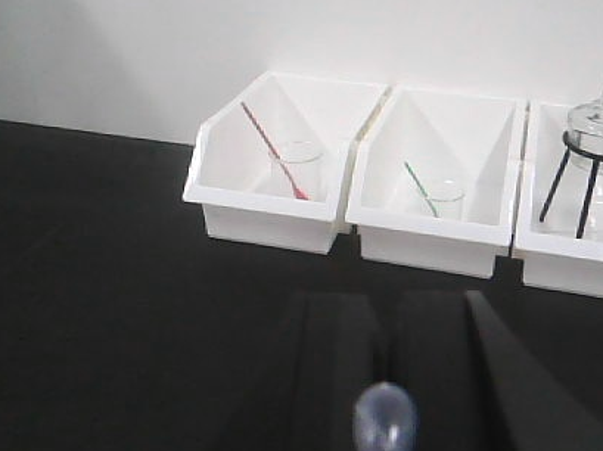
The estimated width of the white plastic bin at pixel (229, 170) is 15.3 centimeters.
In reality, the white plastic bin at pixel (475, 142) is 14.8 centimeters wide.
